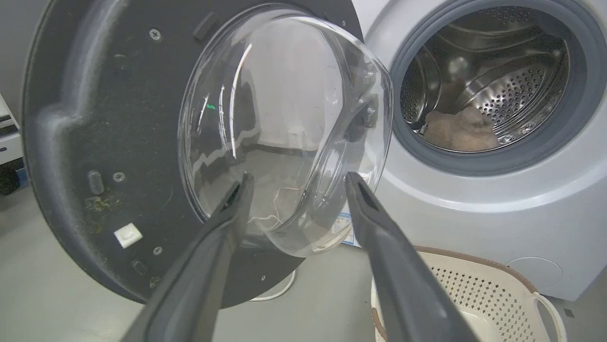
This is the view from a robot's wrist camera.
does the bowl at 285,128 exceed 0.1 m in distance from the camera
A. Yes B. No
A.
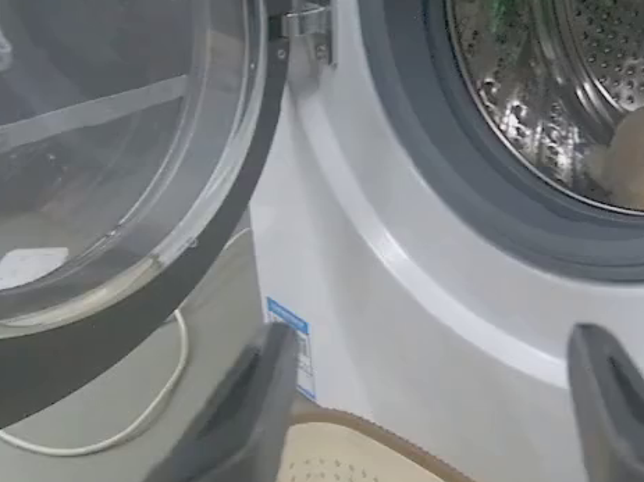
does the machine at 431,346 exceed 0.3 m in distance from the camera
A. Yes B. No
A.
